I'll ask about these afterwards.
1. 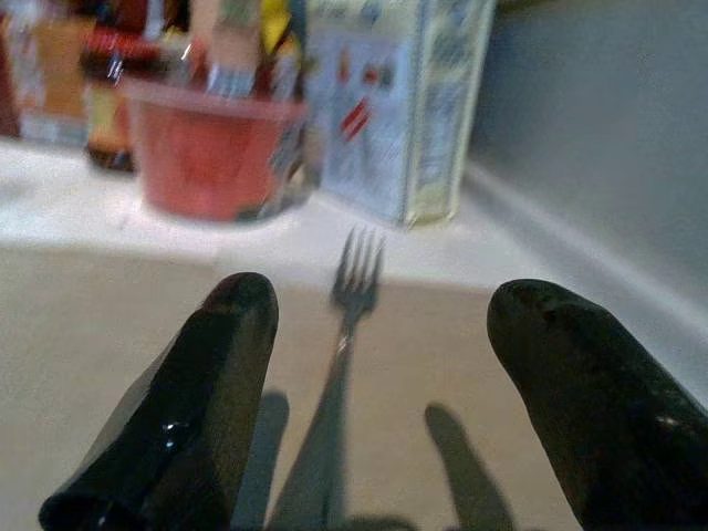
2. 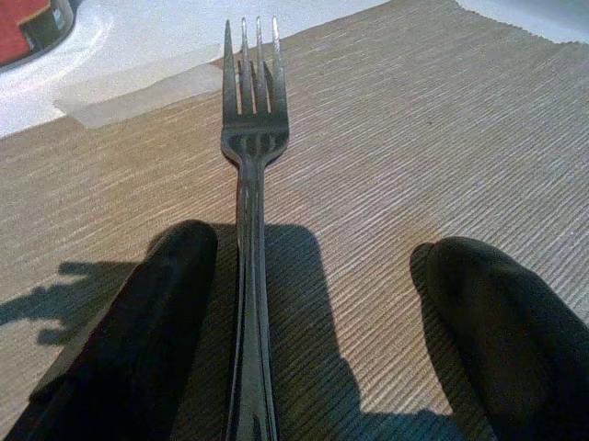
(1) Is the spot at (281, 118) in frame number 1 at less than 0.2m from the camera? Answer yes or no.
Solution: No
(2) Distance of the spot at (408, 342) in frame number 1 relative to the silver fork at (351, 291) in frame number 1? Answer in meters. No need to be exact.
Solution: 0.05
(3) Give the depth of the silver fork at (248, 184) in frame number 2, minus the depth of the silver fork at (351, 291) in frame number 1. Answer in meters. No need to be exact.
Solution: -0.12
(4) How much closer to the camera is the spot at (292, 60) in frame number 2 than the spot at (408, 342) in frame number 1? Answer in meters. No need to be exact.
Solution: 0.03
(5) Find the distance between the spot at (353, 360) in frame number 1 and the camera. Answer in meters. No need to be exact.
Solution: 0.19
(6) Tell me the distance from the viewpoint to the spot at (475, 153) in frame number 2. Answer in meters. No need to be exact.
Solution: 0.14
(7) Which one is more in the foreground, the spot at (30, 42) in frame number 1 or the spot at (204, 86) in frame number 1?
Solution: spot at (204, 86) in frame number 1
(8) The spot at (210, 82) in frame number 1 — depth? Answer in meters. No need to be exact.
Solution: 0.32
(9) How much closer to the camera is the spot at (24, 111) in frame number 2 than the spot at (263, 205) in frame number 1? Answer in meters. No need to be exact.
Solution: 0.16
